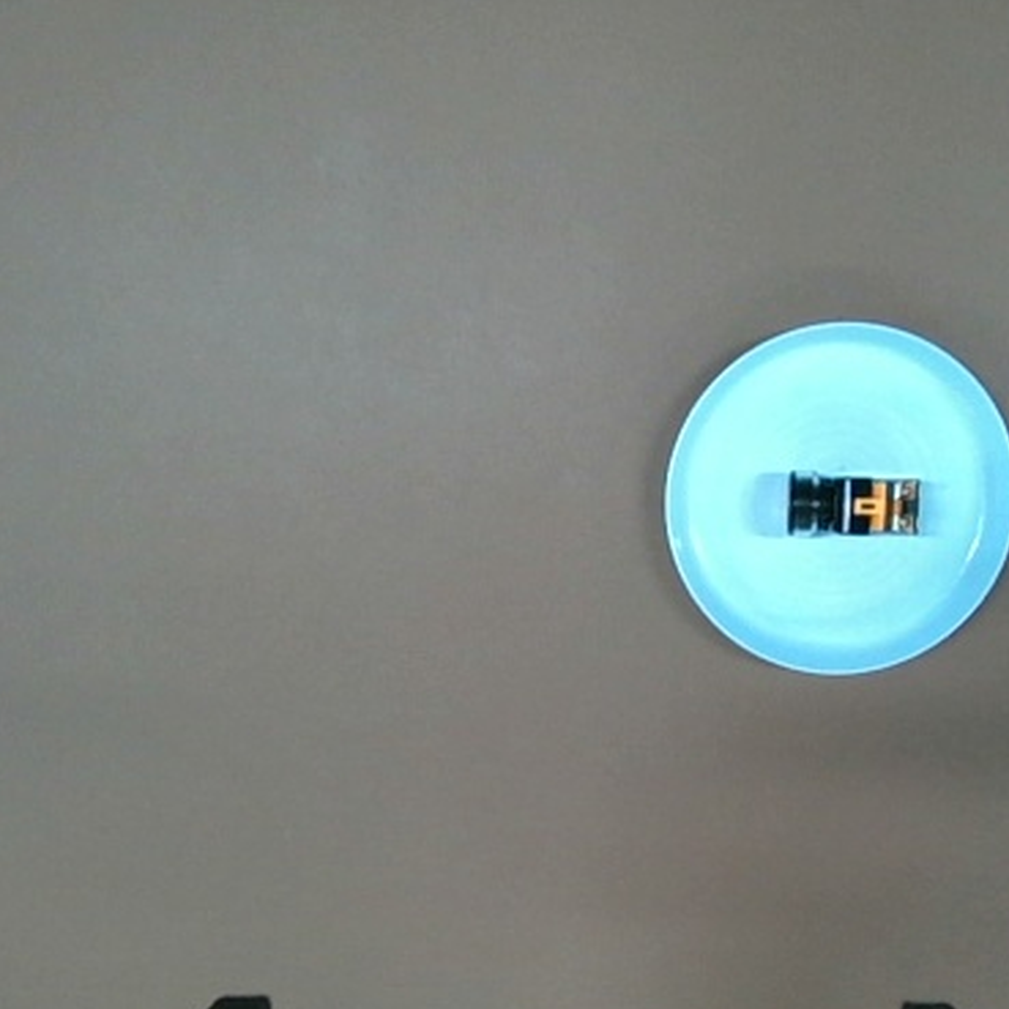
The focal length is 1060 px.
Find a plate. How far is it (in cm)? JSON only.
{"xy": [725, 581], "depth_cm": 58.5}
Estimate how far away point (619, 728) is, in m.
0.613
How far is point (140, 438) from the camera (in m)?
0.588
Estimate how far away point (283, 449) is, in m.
0.586
